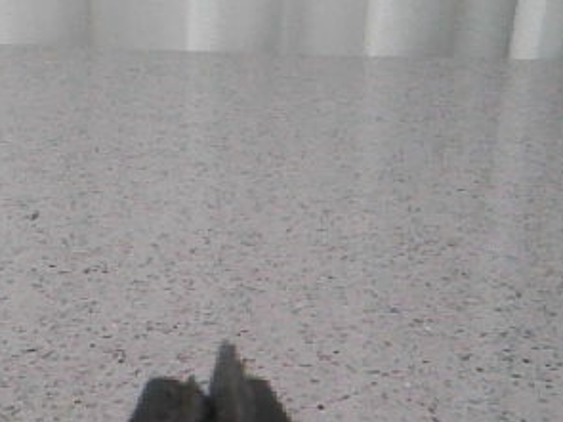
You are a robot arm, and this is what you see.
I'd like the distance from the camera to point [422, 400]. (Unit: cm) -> Maybe 27.9 cm.
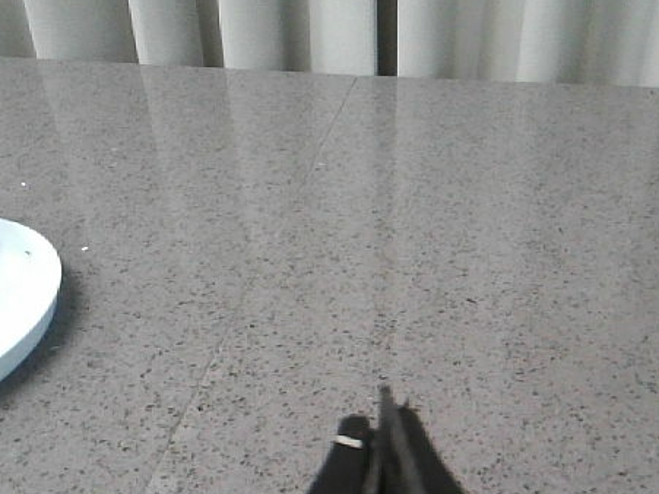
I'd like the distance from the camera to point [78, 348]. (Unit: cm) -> Maybe 36.4 cm.
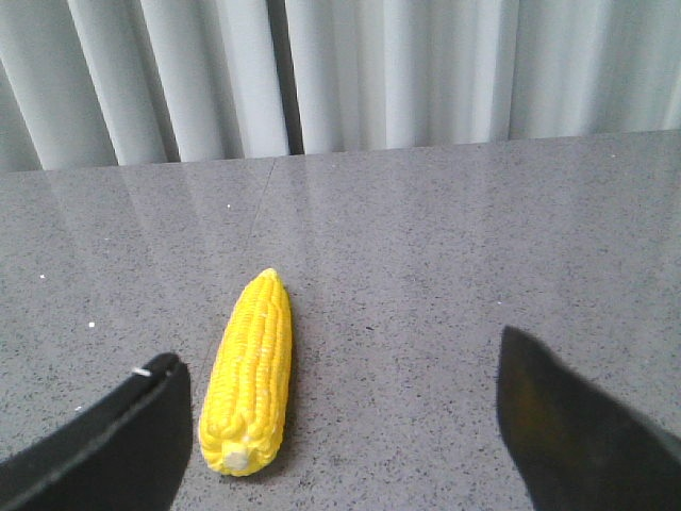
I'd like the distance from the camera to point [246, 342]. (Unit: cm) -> Maybe 33.4 cm.
